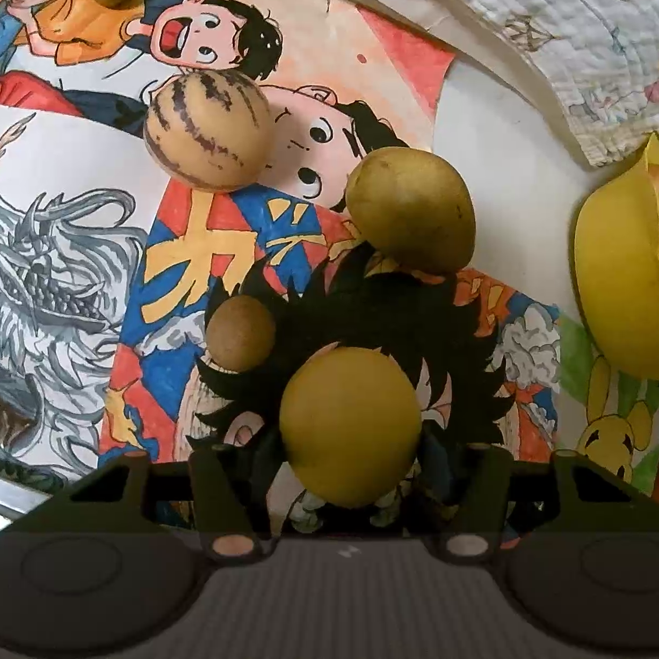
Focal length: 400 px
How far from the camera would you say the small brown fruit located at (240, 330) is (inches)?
about 5.7 in

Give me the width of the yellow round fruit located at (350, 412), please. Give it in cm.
about 4.8 cm

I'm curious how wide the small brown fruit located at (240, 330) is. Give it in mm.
about 27 mm

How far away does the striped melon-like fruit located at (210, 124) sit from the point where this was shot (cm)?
about 12.0 cm

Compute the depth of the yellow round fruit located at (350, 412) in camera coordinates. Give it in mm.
about 126 mm

